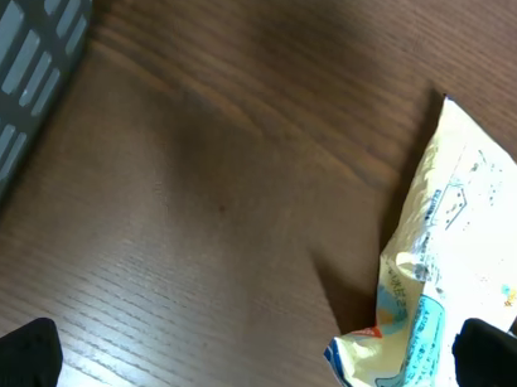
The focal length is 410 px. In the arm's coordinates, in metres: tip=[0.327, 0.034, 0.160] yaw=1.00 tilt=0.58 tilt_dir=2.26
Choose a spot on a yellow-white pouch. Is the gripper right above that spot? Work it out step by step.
Yellow-white pouch: at (484, 223)
Spot straight below the gripper: (200, 274)
Offset right in the image: about 0.169 m
Offset up in the image: about 0.033 m
Image right, in the arm's axes = (cos(yaw), sin(yaw)) = (cos(1.00), sin(1.00)) = (0.540, 0.841)
Image up, in the arm's axes = (-sin(yaw), cos(yaw)) = (-0.841, 0.540)
Move = offset right * image right + offset up * image up = 0.169 * (0.540, 0.841) + 0.033 * (-0.841, 0.540) = (0.064, 0.160) m
Goal = tip + move = (0.327, 0.034) + (0.064, 0.160) = (0.391, 0.194) m
Distance to move = sqrt(0.064^2 + 0.160^2) = 0.172 m
Lined up (within 0.02 m)? 0.172 >= 0.02, so no
